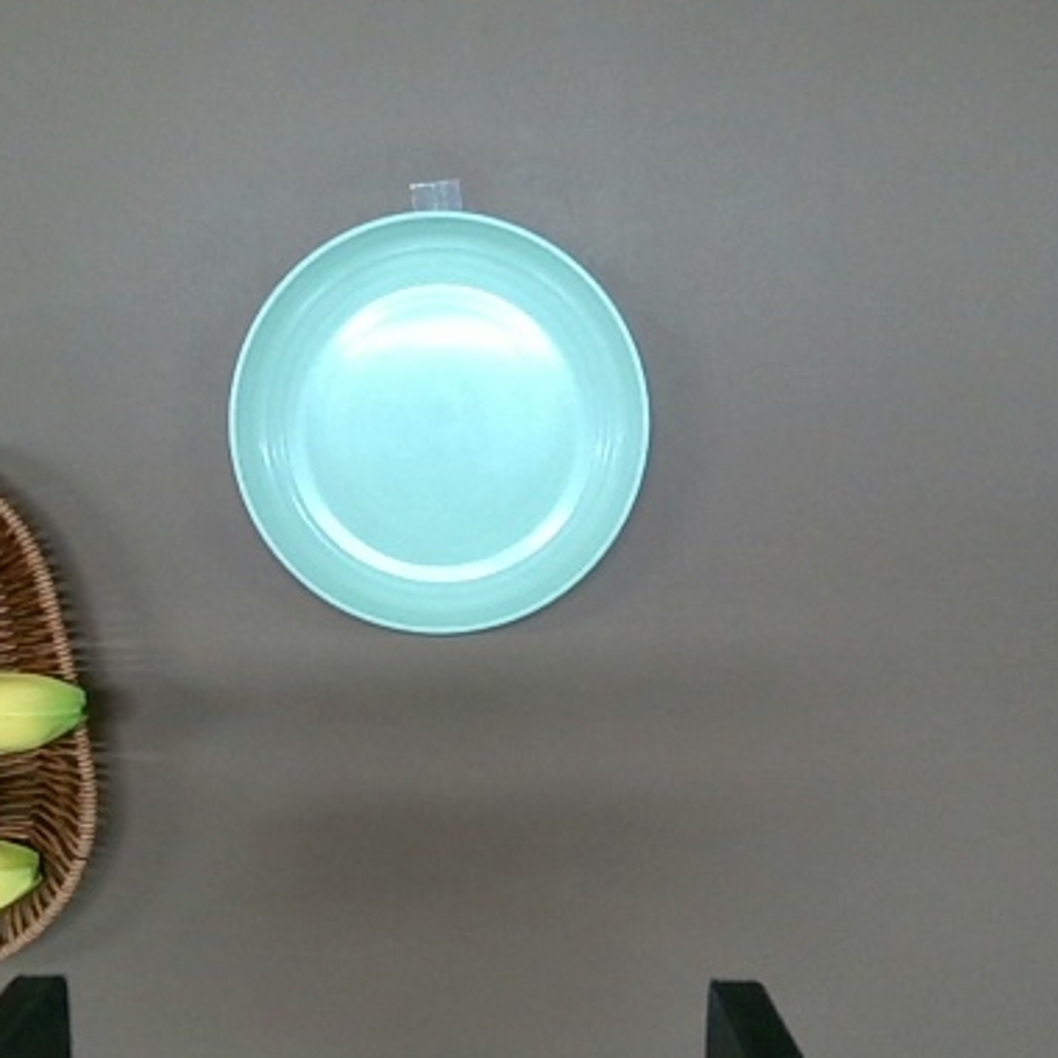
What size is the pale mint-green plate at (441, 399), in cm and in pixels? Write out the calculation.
True size: about 19.7 cm
Edges: (439, 212), (439, 633)
Apparent size = 633 - 212 = 421 px
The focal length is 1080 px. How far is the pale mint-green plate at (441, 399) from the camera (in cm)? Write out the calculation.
Depth = focal length * true size / apparent size = 1080 * 19.7 / 421 = 50.5 cm
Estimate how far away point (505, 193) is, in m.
0.515
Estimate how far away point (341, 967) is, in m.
0.572
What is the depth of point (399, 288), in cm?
51.5
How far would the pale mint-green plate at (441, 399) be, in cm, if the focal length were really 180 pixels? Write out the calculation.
Depth = focal length * true size / apparent size = 180 * 19.7 / 421 = 8.4 cm
